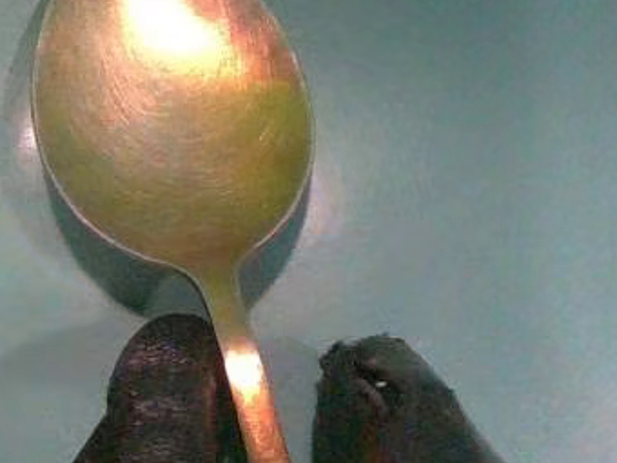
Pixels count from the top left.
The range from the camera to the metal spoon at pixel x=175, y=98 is 10 centimeters.
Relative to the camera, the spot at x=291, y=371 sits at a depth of 11 centimeters.
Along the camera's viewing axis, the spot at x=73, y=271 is 10 centimeters out.
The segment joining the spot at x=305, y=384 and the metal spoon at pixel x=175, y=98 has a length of 4 centimeters.
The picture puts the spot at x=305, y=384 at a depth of 10 centimeters.
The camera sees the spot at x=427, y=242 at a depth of 11 centimeters.
